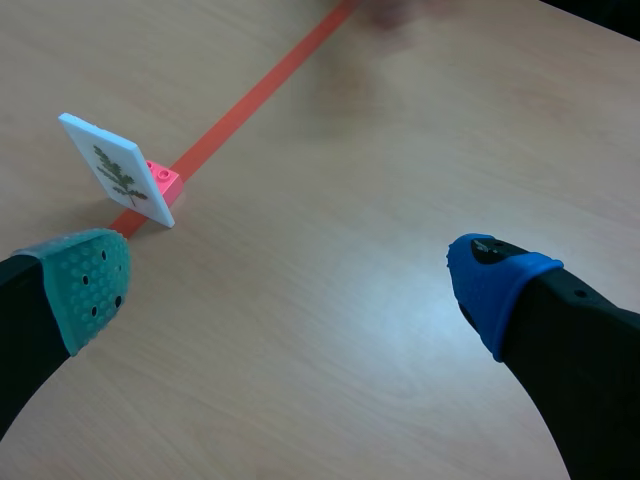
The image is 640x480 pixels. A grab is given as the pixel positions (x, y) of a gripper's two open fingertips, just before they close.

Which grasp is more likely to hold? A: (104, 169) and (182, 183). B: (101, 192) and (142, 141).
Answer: B

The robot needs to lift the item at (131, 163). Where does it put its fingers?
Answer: [[85, 183], [143, 142]]

